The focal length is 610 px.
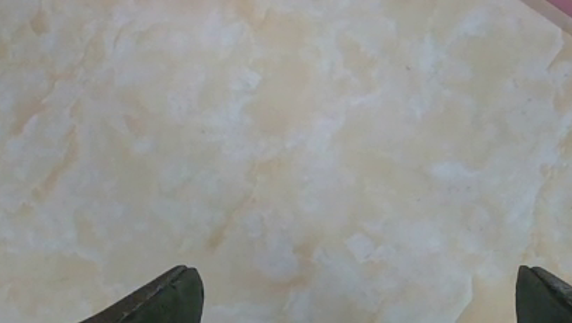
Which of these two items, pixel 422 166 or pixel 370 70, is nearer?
pixel 422 166

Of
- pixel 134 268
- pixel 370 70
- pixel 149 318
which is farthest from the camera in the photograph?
pixel 134 268

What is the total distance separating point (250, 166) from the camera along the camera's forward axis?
0.383 metres

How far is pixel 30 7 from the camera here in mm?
479

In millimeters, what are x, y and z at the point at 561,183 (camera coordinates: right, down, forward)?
(148, 11, 311)

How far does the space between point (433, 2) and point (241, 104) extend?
0.135 meters

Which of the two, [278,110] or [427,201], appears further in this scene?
[278,110]

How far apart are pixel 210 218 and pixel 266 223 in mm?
38

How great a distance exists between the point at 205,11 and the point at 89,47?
0.092 meters

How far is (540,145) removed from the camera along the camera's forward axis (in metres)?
0.320

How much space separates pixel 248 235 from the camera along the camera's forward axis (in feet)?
1.225

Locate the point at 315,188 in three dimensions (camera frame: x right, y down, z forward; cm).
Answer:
(1.8, 1.7, 36.4)

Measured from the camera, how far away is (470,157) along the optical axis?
33.3 centimetres

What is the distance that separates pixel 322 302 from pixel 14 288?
22.1cm

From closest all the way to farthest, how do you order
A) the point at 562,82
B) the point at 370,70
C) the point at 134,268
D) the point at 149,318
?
1. the point at 149,318
2. the point at 562,82
3. the point at 370,70
4. the point at 134,268

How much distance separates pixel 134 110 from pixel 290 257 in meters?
0.152

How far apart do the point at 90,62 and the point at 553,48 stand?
12.10 inches

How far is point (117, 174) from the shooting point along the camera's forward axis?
0.419 meters

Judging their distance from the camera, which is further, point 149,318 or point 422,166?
point 422,166

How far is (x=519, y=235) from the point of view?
0.313m

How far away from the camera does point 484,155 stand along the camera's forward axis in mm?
330

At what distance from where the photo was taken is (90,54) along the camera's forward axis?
17.67 inches

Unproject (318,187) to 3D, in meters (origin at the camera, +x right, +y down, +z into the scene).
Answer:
(0.020, 0.016, 0.363)
